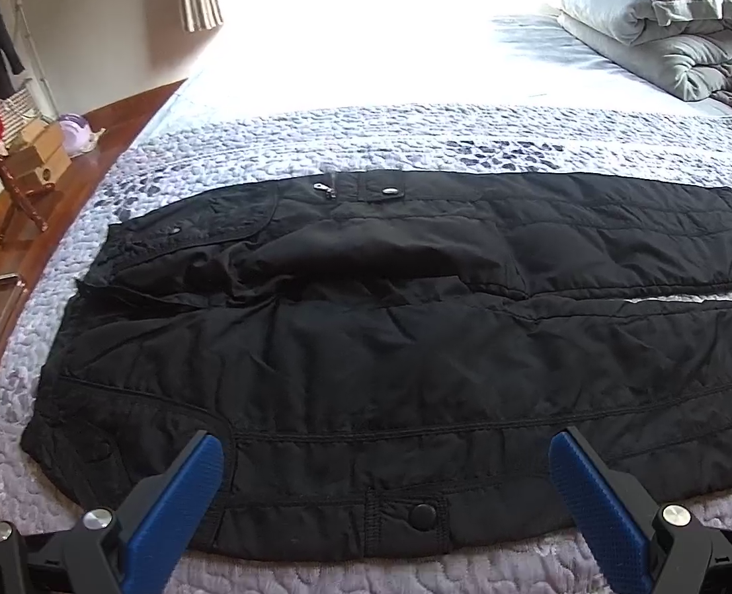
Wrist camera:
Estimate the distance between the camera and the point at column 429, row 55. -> 88.0 cm
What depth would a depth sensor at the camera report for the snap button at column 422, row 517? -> 24.9 cm
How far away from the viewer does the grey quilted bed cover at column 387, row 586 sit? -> 22.5 cm
